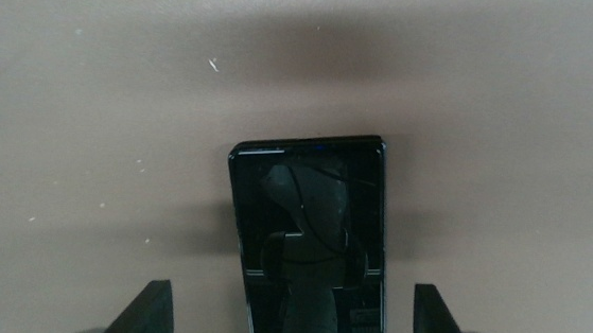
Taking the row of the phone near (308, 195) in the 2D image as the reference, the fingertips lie below it.
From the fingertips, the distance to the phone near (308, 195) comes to 0.045 meters.
